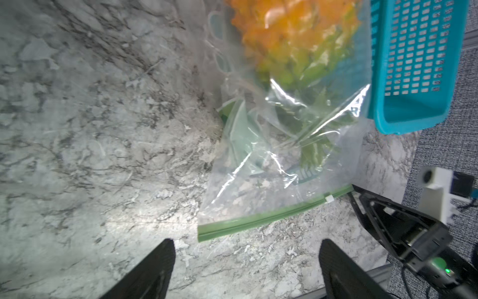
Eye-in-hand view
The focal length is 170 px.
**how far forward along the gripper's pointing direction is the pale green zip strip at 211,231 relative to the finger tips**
8.4 cm along the approach axis.

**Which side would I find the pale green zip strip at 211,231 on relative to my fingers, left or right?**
Going by the photo, left.

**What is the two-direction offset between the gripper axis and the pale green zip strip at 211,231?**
Go 4.1 cm left and 9.1 cm down.

